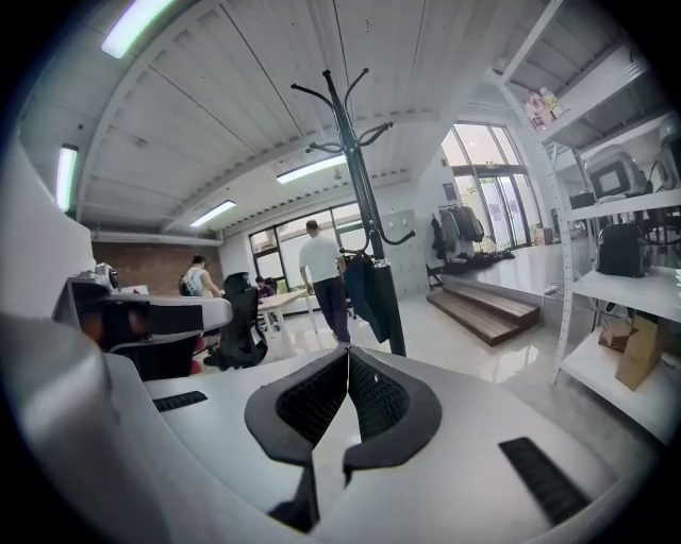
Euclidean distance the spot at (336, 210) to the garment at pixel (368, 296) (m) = 3.9
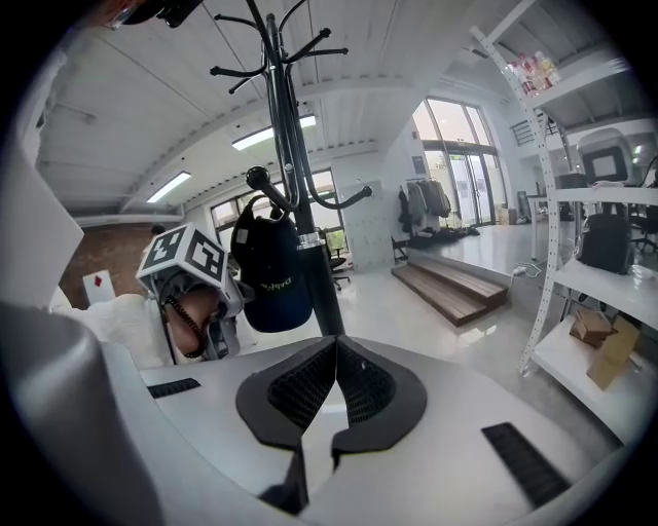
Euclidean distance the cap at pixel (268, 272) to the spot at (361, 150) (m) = 3.7
